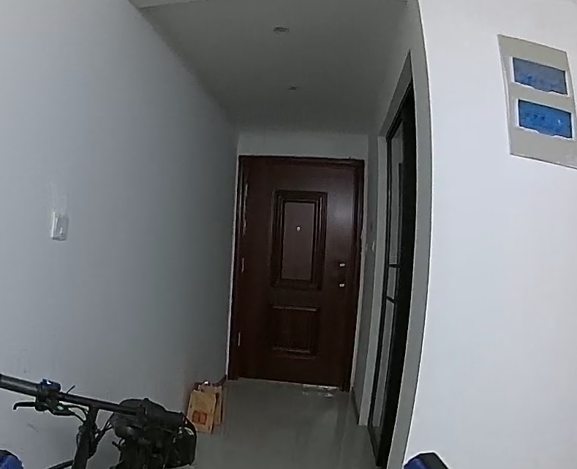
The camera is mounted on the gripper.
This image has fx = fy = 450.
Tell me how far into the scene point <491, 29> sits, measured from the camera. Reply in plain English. From the lens, point <491, 29> is about 1.55m away.
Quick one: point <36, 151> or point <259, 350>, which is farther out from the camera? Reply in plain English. Given point <259, 350> and point <36, 151>, the farther one from the lens is point <259, 350>.
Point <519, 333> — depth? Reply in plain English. From where the picture was taken, point <519, 333> is about 1.47m away.
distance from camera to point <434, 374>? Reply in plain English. Measured from the camera, point <434, 374> is 1.50m away.
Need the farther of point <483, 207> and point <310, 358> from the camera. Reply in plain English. Given point <483, 207> and point <310, 358>, the farther one from the lens is point <310, 358>.
